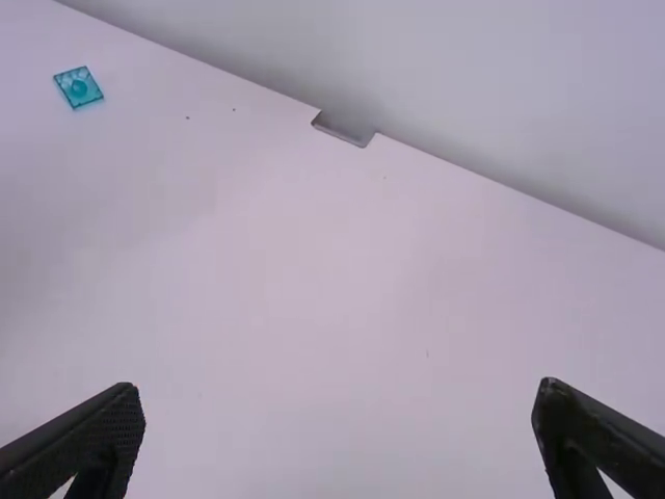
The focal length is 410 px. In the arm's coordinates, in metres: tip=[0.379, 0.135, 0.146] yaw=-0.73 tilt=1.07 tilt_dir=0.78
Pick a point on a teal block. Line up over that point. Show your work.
Teal block: pixel (78, 88)
Where the gripper would land: (306, 488)
Error right in the image ≈ -0.243 m
Error up in the image ≈ 0.342 m
Image right, in the arm's axes = (cos(yaw), sin(yaw)) = (cos(-0.73), sin(-0.73)) = (0.745, -0.667)
Image up, in the arm's axes = (-sin(yaw), cos(yaw)) = (0.667, 0.745)
Move = error right × image right + error up × image up = -0.243 × (0.745, -0.667) + 0.342 × (0.667, 0.745) = (0.047, 0.417) m
New position = tip + move = (0.379, 0.135) + (0.047, 0.417) = (0.426, 0.552) m
Distance to move = √(0.047² + 0.417²) = 0.420 m
Lined up before moving (within 0.02 m)? 0.420 ≥ 0.02, so no
